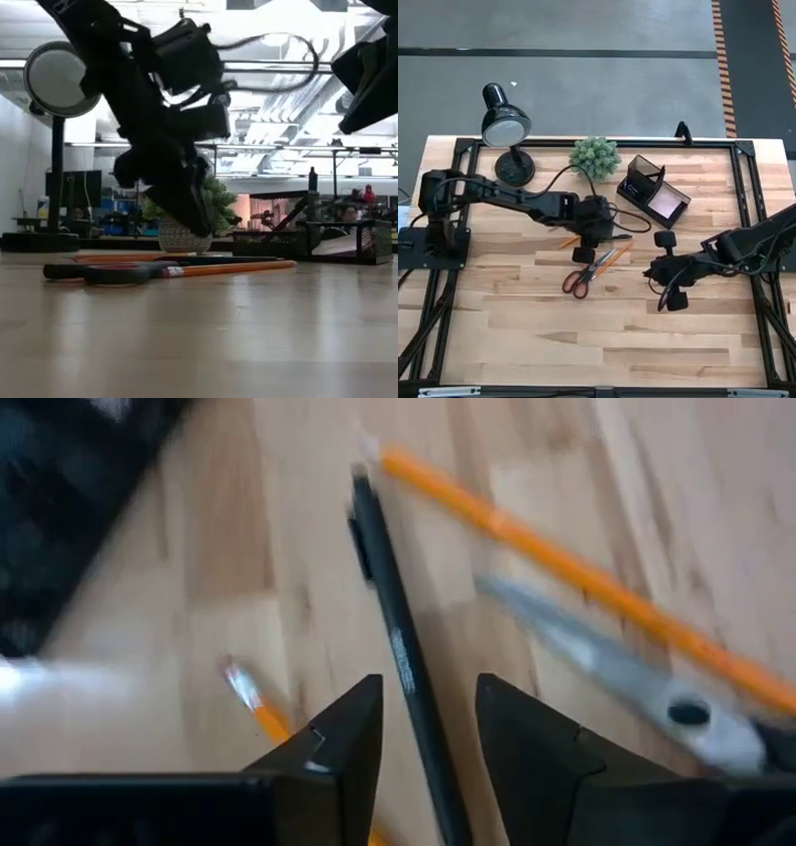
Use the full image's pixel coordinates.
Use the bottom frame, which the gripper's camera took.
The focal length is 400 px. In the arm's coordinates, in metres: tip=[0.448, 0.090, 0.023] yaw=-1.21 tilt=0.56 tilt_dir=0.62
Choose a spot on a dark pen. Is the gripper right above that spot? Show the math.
Dark pen: at (404, 667)
Where the gripper would land: (444, 697)
Offset right in the image ≈ -0.013 m
Offset up in the image ≈ 0.010 m
Image right, in the arm's axes = (cos(yaw), sin(yaw)) = (cos(-1.21), sin(-1.21)) = (0.353, -0.936)
Image up, in the arm's axes = (-sin(yaw), cos(yaw)) = (0.936, 0.353)
Move = offset right × image right + offset up × image up = -0.013 × (0.353, -0.936) + 0.010 × (0.936, 0.353) = (0.005, 0.016) m
New position = tip + move = (0.448, 0.090) + (0.005, 0.016) = (0.453, 0.106) m
Distance to move = √(0.005² + 0.016²) = 0.017 m
Lined up (within 0.02 m)? 0.017 < 0.02, so yes
